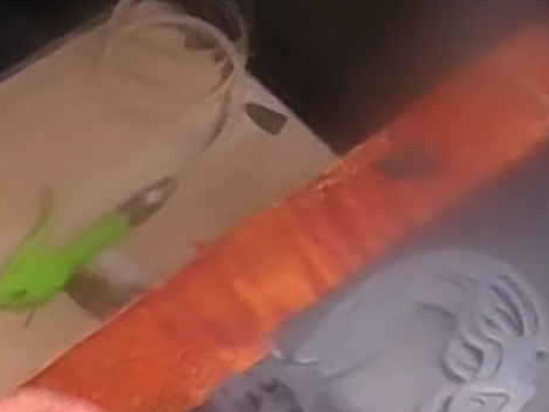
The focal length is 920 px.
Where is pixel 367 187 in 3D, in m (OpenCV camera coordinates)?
(0.051, -0.010, 0.532)

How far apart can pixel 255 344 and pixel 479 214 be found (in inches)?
5.70

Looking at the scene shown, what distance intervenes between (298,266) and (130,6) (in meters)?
0.517

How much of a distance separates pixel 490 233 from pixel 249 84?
41.5 cm

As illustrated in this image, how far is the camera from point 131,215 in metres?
0.797

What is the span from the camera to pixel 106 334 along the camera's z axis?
466 millimetres

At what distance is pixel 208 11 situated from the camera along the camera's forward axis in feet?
3.017

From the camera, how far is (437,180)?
21.18 inches

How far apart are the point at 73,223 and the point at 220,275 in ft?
1.049

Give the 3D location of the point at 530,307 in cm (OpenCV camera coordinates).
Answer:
(12.5, 5.1, 47.4)

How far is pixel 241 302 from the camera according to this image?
0.481 metres

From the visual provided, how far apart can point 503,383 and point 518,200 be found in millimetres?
118

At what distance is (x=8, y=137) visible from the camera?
83.4 centimetres

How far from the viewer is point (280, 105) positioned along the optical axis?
34.49 inches

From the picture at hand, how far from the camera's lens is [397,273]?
485 mm

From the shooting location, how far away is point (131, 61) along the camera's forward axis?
0.887 m

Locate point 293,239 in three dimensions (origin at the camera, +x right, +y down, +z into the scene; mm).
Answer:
(9, 19, 506)
